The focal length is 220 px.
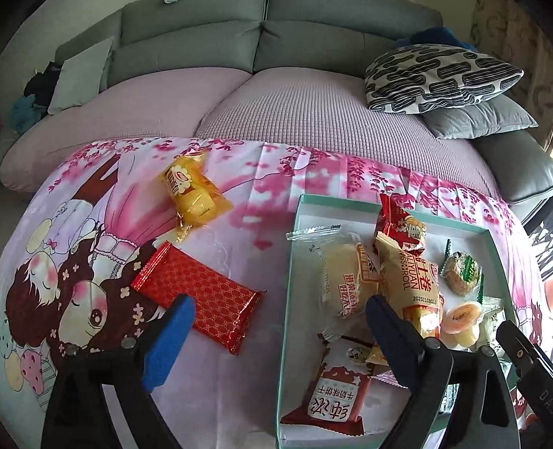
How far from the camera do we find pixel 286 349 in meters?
0.161

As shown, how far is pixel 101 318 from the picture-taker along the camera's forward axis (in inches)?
6.36

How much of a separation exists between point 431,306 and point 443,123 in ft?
1.613

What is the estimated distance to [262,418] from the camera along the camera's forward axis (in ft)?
0.414

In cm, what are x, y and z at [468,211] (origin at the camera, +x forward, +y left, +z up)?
(27.9, -32.9, 2.7)

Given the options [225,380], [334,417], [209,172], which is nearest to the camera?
[334,417]

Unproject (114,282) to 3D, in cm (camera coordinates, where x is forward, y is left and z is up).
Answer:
(18.6, 17.2, -6.0)

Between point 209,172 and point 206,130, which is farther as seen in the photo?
point 206,130

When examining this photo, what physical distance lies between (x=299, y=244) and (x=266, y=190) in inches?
4.22

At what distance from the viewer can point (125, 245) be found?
21.5 centimetres

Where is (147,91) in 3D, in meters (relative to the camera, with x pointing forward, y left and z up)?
(0.537, 0.415, 0.437)

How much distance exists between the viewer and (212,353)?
6.21 inches

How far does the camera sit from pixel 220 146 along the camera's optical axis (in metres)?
0.324

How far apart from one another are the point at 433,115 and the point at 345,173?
0.353m

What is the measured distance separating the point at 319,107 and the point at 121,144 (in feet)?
1.322

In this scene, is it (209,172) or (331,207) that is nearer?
(331,207)

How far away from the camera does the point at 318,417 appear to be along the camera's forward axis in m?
0.109

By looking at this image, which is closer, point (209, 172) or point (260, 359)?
point (260, 359)

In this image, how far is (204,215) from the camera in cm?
21.5

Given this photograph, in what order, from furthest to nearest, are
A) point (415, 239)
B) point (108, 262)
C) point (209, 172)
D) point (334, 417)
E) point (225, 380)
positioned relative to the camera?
point (209, 172) → point (108, 262) → point (415, 239) → point (225, 380) → point (334, 417)

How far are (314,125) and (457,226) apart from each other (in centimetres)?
29.3

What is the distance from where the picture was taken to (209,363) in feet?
0.501

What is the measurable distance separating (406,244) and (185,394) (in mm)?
233
